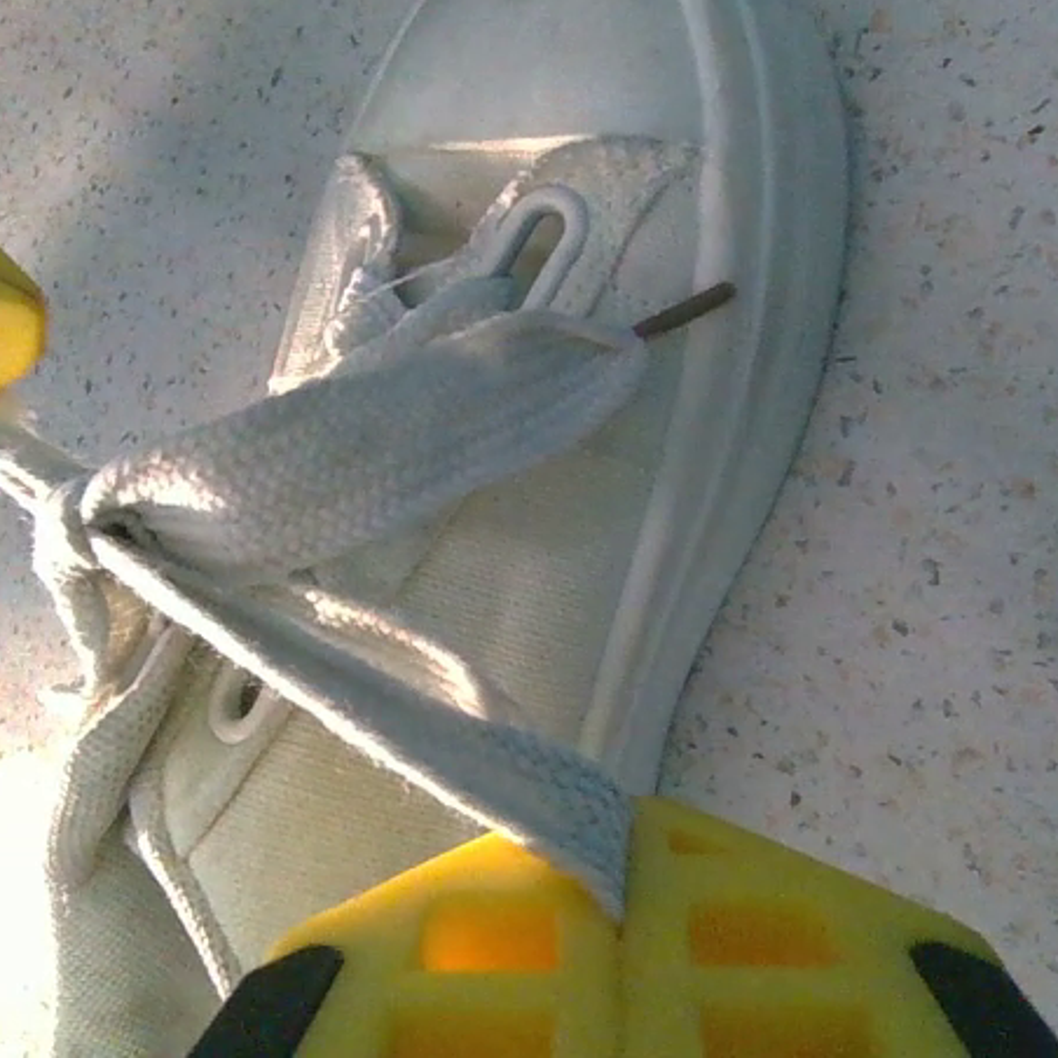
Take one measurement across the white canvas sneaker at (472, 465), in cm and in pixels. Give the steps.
True span ≈ 11.6 cm
Edges: (38, 552), (812, 398)
Apparent span = √((812 − 38)² + (552 − 398)²) = 789 px
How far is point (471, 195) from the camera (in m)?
0.140
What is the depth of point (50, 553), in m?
0.110
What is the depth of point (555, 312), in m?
0.125
